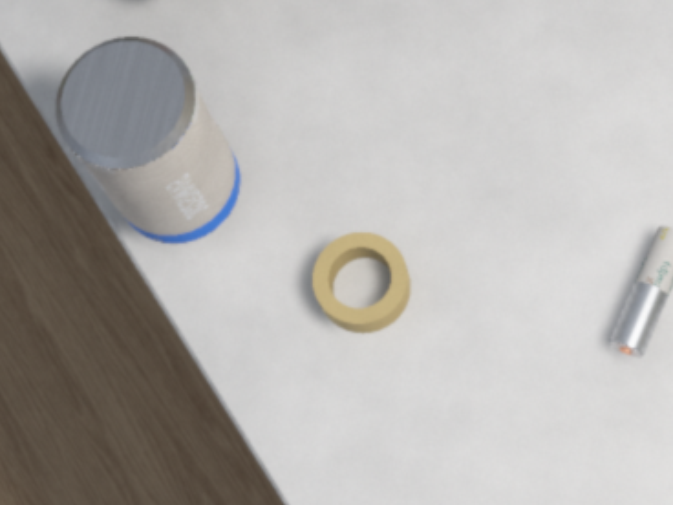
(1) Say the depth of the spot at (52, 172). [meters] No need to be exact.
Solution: ~1.62 metres
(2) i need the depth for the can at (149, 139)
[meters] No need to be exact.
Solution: ~0.77 metres
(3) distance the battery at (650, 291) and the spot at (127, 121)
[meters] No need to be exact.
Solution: ~0.27 metres
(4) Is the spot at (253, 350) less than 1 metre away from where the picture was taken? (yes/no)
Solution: yes
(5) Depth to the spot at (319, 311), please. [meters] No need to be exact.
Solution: ~0.86 metres
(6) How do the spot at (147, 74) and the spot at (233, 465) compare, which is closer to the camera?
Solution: the spot at (147, 74)
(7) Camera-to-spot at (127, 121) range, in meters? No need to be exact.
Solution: ~0.77 metres
